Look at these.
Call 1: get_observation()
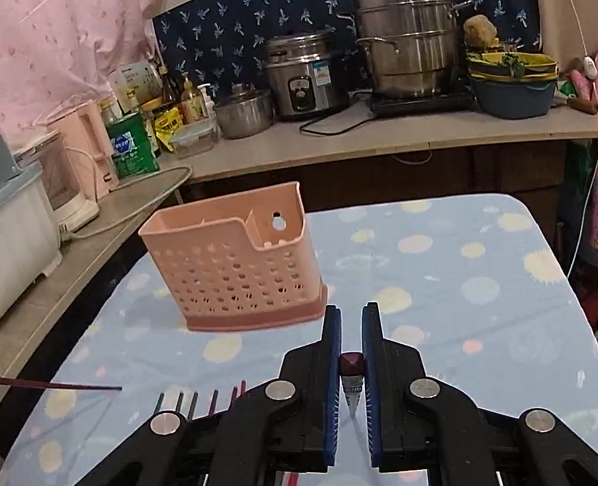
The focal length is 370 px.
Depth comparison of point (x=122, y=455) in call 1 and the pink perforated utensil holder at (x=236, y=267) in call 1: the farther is the pink perforated utensil holder at (x=236, y=267) in call 1.
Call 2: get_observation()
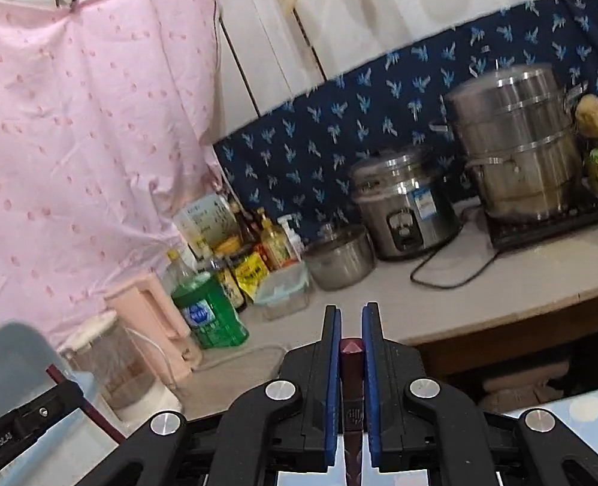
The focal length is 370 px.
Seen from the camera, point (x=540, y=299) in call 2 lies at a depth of 52.8 centimeters.
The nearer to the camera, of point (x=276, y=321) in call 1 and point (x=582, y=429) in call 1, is point (x=582, y=429) in call 1.
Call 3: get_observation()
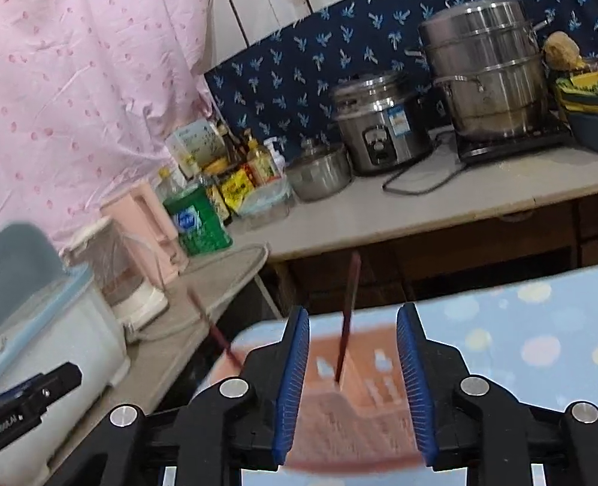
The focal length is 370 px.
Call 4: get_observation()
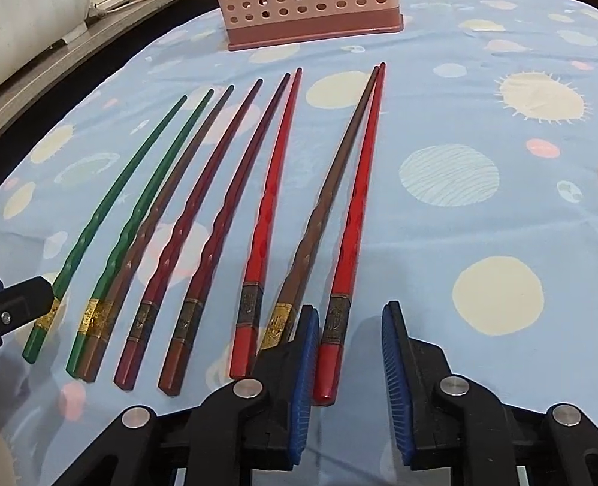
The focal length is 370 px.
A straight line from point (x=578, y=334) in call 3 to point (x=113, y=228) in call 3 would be 82.8 centimeters long.
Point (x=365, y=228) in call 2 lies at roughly 95.8 centimeters from the camera.
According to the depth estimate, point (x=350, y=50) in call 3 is 107.5 centimeters from the camera.
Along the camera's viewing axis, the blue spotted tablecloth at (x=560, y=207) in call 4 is 13.7 centimeters out.
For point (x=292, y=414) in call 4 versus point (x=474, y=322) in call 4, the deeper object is point (x=474, y=322) in call 4.
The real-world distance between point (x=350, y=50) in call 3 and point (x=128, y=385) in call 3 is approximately 109.9 centimeters.
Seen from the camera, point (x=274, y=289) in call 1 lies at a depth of 40.7 centimeters.
